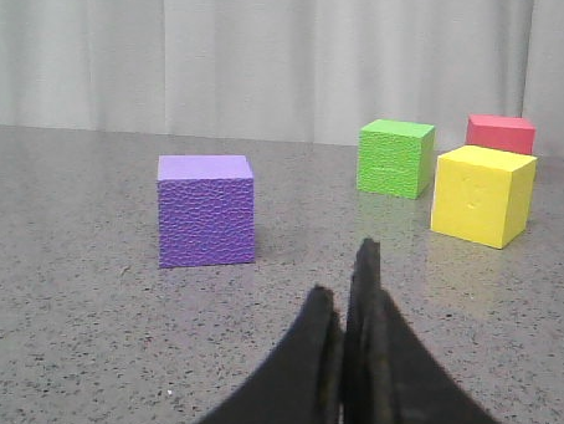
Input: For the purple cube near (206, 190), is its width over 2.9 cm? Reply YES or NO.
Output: YES
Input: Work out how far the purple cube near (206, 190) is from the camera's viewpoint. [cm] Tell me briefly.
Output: Depth: 38.7 cm.
